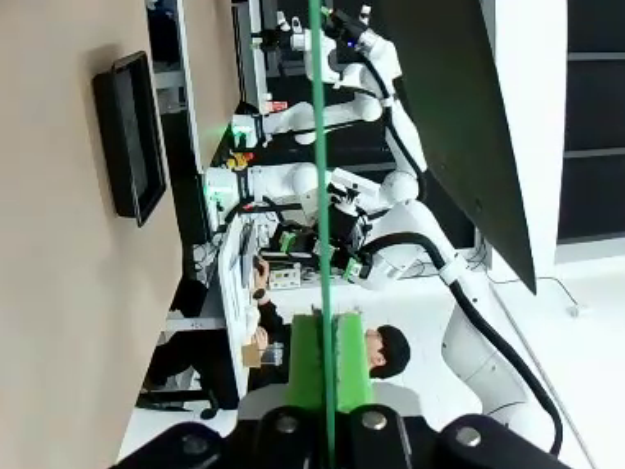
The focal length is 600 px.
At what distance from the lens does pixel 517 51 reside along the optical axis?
426.7cm

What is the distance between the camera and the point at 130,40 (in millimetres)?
733

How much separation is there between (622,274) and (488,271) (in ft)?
4.13

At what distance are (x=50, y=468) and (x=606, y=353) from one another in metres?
4.37

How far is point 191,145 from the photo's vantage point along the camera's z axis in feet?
5.75

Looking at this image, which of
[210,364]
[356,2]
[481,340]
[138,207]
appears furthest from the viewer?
[356,2]

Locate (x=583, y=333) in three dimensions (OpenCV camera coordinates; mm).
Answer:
(2090, 801, 4260)

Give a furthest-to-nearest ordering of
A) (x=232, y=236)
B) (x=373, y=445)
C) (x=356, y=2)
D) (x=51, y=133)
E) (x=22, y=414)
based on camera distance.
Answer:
(x=356, y=2), (x=232, y=236), (x=51, y=133), (x=22, y=414), (x=373, y=445)

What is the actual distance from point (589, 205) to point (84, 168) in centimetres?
524.4

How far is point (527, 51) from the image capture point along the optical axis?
14.009ft

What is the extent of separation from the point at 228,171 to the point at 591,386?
3100 mm

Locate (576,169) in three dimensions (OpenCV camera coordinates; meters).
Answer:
(2.326, -0.545, 4.866)

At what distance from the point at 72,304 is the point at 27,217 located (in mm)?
112

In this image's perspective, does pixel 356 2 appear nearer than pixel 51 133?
No

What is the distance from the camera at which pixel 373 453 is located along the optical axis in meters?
0.10

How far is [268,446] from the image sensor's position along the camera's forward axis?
10.6 centimetres

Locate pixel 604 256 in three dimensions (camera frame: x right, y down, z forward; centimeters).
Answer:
(274.2, 24.5, 514.4)

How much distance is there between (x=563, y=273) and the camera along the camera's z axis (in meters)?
5.03

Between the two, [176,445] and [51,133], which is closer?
[176,445]

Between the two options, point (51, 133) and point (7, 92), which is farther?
point (51, 133)

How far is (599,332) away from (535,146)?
159.8 cm

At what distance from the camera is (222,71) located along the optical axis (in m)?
2.34

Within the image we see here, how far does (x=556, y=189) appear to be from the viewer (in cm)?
480.3
